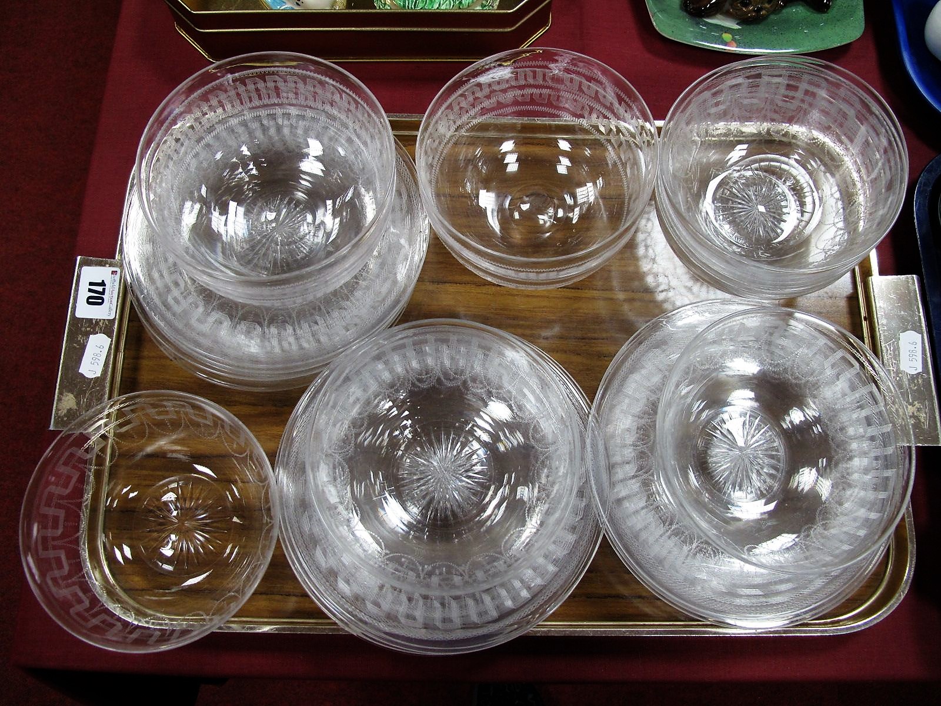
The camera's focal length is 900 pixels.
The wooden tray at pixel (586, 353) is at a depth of 43.2 cm.
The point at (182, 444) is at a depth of 42.4 cm.
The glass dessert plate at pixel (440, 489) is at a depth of 42.8 cm.
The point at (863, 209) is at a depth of 44.7 cm.
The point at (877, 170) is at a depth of 44.6 cm.
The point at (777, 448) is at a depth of 42.7 cm.
